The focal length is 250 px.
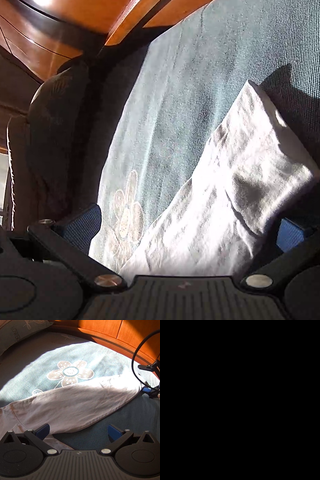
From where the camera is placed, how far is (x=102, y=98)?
646 millimetres

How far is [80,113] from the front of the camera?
721 millimetres

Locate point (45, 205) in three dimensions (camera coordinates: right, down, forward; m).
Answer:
(-0.419, 0.168, 0.861)

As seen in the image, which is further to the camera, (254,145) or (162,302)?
(254,145)

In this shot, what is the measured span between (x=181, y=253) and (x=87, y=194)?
454mm

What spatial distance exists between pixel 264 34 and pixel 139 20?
27.9 centimetres

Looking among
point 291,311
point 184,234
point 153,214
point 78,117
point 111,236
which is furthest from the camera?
point 78,117

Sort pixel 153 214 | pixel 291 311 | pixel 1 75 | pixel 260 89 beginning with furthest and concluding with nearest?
pixel 1 75 → pixel 153 214 → pixel 260 89 → pixel 291 311

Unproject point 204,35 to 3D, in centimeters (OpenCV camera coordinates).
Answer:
(4.3, -12.6, 23.5)

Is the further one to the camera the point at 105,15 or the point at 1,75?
the point at 1,75

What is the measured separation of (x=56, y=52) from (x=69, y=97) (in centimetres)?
16.3

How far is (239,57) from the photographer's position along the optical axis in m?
0.177

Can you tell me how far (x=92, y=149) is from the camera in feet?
2.041

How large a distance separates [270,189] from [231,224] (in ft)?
0.107

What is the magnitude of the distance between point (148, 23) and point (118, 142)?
0.204m

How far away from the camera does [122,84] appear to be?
495mm

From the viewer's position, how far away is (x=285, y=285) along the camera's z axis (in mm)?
56

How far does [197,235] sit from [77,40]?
0.574 metres

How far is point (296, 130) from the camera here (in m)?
0.122

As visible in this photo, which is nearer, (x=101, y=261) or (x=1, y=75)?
(x=101, y=261)

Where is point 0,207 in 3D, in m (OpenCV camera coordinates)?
(-1.668, 0.502, 2.252)

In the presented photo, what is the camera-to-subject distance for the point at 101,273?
2.49 inches

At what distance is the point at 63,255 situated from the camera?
0.229 ft
